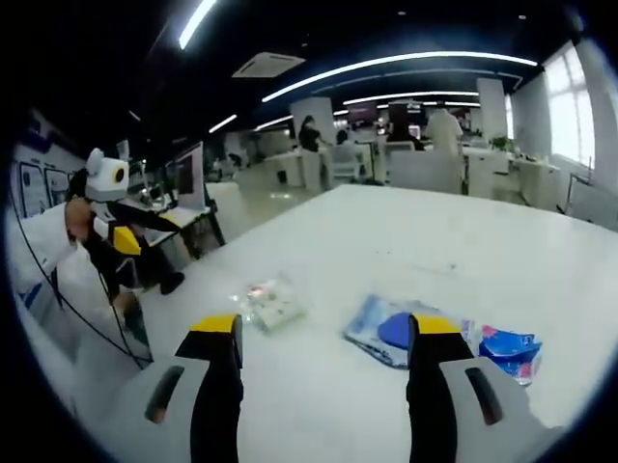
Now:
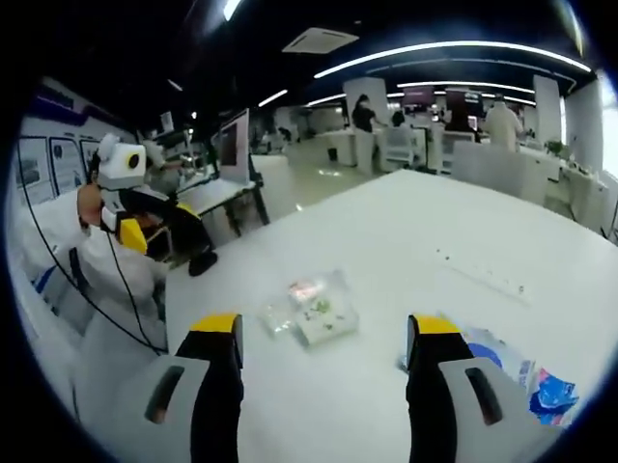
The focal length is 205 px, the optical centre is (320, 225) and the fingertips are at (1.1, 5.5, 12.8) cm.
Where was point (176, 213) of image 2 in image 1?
[158, 223]
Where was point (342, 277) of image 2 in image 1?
[290, 275]
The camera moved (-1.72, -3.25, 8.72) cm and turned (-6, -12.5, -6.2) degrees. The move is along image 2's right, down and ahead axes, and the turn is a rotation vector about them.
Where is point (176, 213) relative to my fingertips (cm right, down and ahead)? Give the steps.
Match in image 1: (158, 223)
Lens distortion: too large to triangulate
Depth: about 25.1 cm
Right of the camera: about -21.6 cm
Down from the camera: about -1.7 cm
Offset = (right, down, depth) - fingertips = (-21.6, -1.7, 25.1) - (1.1, 5.5, 12.8) = (-22.7, -7.2, 12.3) cm
If I closed now, would that point be between the fingertips? no
